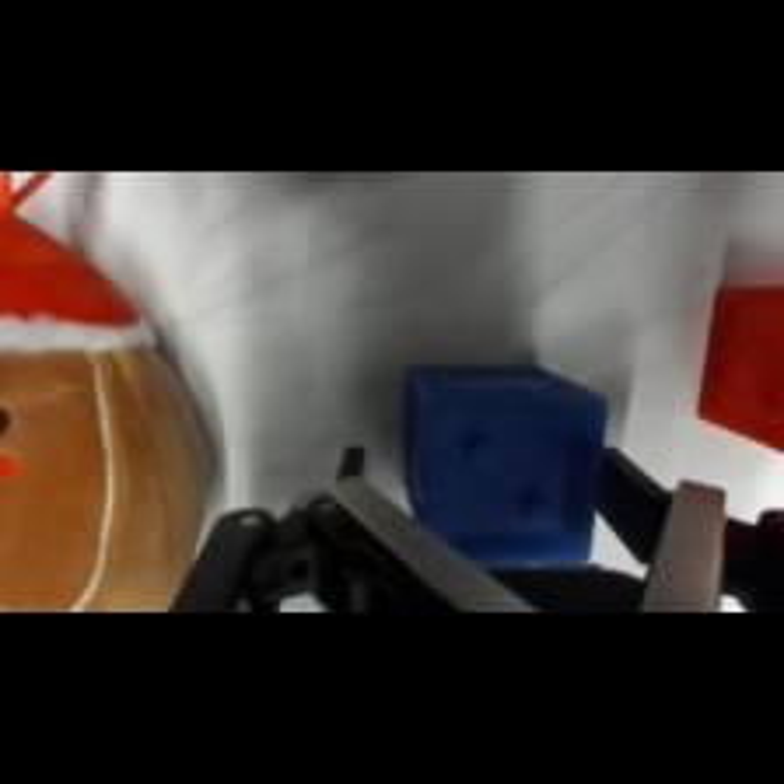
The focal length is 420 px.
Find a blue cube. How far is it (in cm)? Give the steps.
Location: (505, 463)
Edge pixels: (407, 467), (600, 467)
Span in pixels = 600 − 407 = 193 px
Actual span ≈ 6.0 cm
Distance = focal length × actual span ÷ span in pixels = 420 × 6.0 ÷ 193 = 13.1 cm
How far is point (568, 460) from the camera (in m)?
0.130
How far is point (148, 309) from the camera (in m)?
0.161
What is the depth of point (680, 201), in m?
0.160
